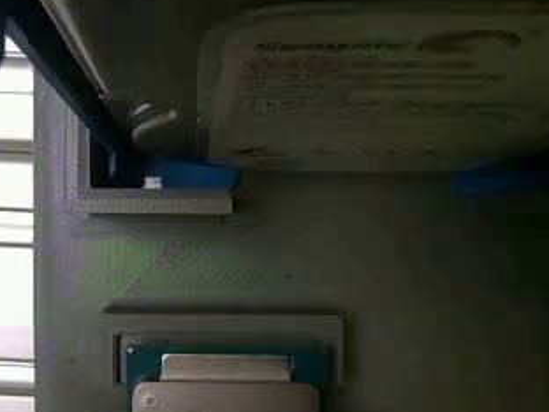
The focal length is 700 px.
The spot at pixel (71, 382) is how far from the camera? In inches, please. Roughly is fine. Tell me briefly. About 7 inches from the camera.
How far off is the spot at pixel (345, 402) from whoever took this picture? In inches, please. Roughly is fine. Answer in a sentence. The depth is 7 inches.
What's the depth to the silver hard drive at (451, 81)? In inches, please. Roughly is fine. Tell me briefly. Depth: 3 inches.
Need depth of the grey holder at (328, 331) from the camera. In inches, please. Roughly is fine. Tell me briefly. Looks like 6 inches.
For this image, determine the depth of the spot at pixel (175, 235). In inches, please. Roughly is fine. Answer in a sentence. It's roughly 7 inches from the lens.
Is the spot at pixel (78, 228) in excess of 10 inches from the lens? No
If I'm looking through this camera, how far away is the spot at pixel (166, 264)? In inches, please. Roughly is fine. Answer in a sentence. The depth is 7 inches.
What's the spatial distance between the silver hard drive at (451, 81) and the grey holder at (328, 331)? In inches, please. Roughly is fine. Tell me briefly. Just about 4 inches.
